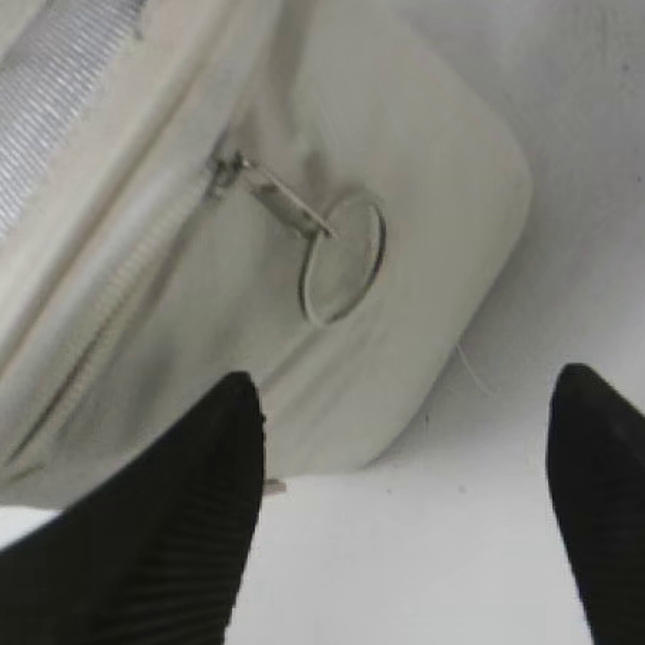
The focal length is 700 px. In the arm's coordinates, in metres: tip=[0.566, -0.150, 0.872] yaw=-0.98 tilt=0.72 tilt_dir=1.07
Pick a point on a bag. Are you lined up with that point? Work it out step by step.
Bag: pixel (221, 171)
Spot straight below the gripper: (532, 425)
Offset right in the picture ≈ -0.025 m
Offset up in the picture ≈ 0.043 m
Picture right, in the arm's axes = (cos(yaw), sin(yaw)) = (cos(-0.98), sin(-0.98)) = (0.557, -0.830)
Picture up, in the arm's axes = (-sin(yaw), cos(yaw)) = (0.830, 0.557)
Move = offset right * picture right + offset up * picture up = -0.025 * (0.557, -0.830) + 0.043 * (0.830, 0.557) = (0.022, 0.045) m
Target = tip + move = (0.566, -0.150) + (0.022, 0.045) = (0.588, -0.105) m
Distance to move = sqrt(0.022^2 + 0.045^2) = 0.050 m
Lined up (within 0.02 m)? 0.050 >= 0.02, so no
